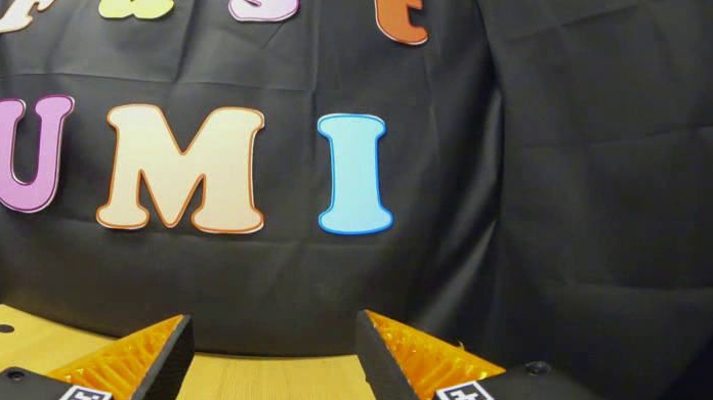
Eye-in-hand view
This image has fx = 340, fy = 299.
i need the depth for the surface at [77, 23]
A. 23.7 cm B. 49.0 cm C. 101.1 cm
B.
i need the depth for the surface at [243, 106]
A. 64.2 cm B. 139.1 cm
A.
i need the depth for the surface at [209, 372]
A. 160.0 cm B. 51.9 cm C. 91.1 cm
B.
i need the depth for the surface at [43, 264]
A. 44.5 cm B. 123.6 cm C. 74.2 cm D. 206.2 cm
A.
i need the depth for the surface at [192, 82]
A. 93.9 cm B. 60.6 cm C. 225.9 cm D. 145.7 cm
B.
